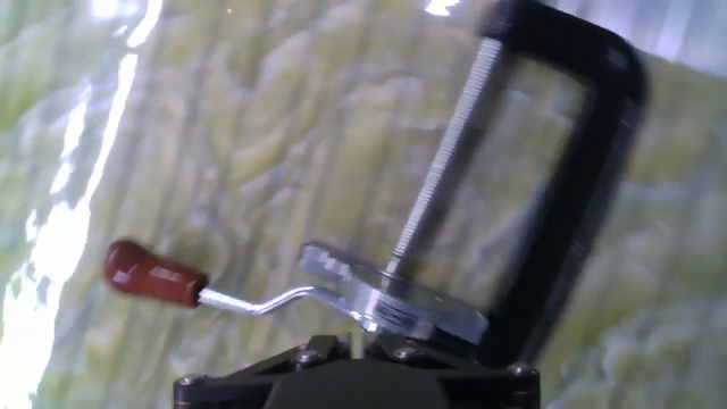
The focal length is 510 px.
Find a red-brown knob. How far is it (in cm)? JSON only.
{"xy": [148, 274], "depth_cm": 38.3}
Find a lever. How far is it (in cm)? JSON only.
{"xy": [220, 299], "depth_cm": 39.7}
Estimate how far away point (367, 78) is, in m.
0.411
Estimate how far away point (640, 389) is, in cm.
40.9
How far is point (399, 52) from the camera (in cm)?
40.7
